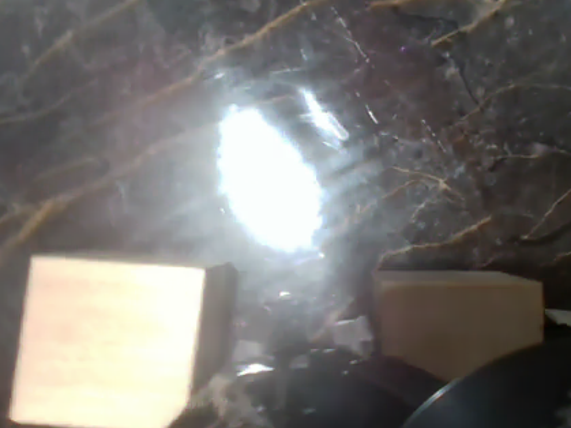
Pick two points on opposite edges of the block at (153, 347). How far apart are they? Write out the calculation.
True span ≈ 6.8 cm
Edge pixels: (20, 338), (228, 352)
Span in pixels = √((228 - 20)² + (352 - 338)²) = 208 px
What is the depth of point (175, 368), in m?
0.180
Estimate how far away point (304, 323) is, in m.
0.230
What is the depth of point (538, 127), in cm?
23.9
